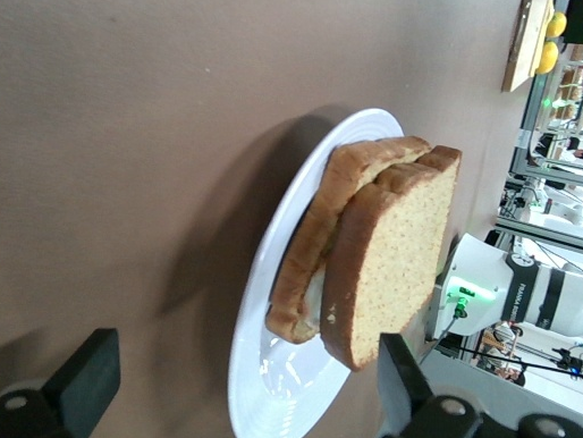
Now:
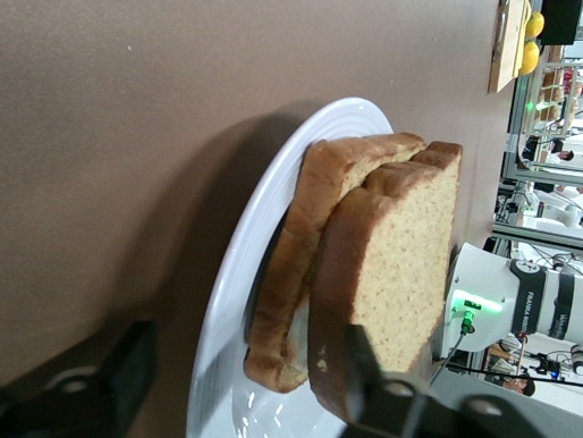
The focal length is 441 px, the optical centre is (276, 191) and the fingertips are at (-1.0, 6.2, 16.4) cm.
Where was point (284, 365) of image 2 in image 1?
[298, 321]
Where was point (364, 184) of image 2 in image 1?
[375, 181]
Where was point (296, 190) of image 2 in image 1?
[321, 182]
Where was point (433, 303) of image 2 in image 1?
[425, 282]
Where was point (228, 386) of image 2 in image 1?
[256, 334]
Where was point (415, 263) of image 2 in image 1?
[411, 247]
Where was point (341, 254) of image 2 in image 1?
[353, 235]
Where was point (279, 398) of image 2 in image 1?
[292, 347]
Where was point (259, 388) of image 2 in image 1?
[277, 338]
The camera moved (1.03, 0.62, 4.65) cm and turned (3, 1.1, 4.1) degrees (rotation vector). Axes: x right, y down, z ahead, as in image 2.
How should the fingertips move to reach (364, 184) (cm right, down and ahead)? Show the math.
Same point in image 1: (375, 181)
Lens distortion: small
Without the rotation = (375, 181) rotated by (-3, -1.1, -4.1) degrees = (366, 197)
Disparity in y = 197 − 184 = 13 px
Pixels from centre = 197 − 191 = 6 px
Depth = (focal length × move down − pixels from centre × move ahead) / disparity = (441 × 0.62 − 6 × 4.65) / 13 = (273.42 − 27.9) / 13 = 245.52 / 13 = 18.9 cm
Right of the camera = (x − centre x) × depth / focal length = (364 − 276) × 18.9 / 441 = 3.8 cm
Down from the camera = (y − centre y) × depth / focal length = (184 − 191) × 18.9 / 441 = -0.3 cm
From the fingertips = (right, down, depth) − fingertips = (3.8, -0.3, 18.9) − (-1.0, 6.2, 16.4) = (4.8, -6.5, 2.5) cm
If I closed now, would that point be between the fingertips? no
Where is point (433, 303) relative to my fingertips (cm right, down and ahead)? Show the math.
Same point in image 1: (425, 282)
Lens distortion: small
Without the rotation = (425, 282) rotated by (-3, -1.1, -4.1) degrees = (424, 295)
Disparity in x = 424 − 433 = -9 px, too small to triangulate
Depth by eye ≈ 25.4 cm
Right of the camera = (x − centre x) × depth / focal length = (433 − 276) × 25.4 / 441 = 9.0 cm
Down from the camera = (y − centre y) × depth / focal length = (303 − 191) × 25.4 / 441 = 6.5 cm
From the fingertips = (right, down, depth) − fingertips = (9.0, 6.5, 25.4) − (-1.0, 6.2, 16.4) = (10.0, 0.3, 9.0) cm
If I closed now, would that point be between the fingertips? no
